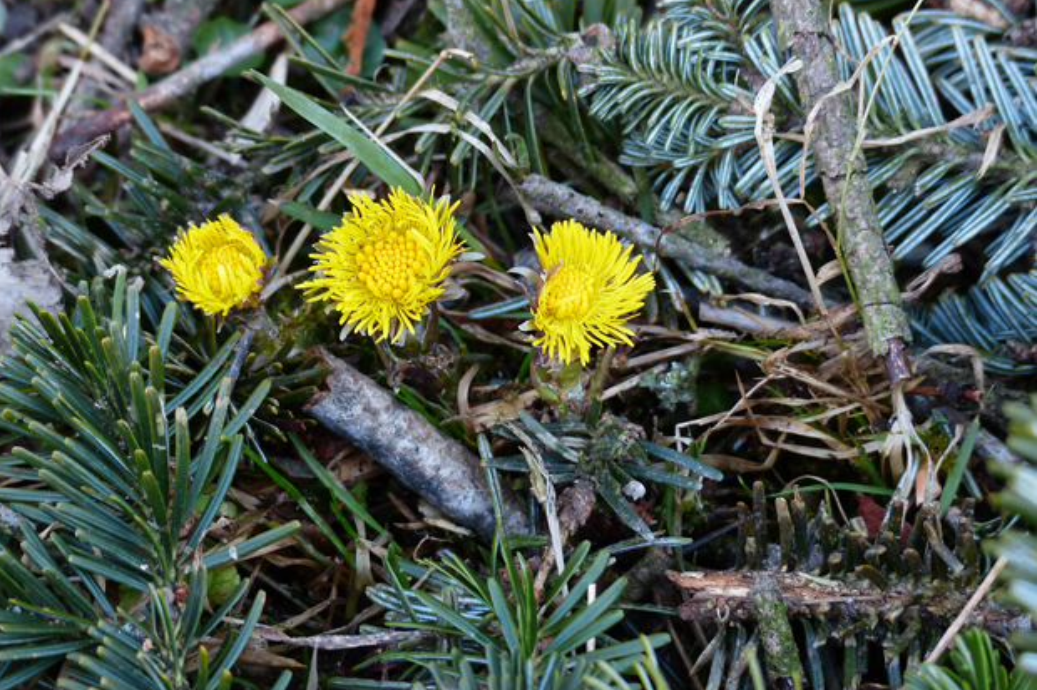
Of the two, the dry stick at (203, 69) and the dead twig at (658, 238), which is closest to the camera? the dead twig
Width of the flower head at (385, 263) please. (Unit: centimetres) 2.6 cm
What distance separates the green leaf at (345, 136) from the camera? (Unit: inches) 8.1 in
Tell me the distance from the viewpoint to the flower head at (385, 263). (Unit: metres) 0.181 m
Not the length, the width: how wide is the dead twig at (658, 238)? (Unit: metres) 0.007 m
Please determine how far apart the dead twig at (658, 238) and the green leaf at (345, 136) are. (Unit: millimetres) 61 mm
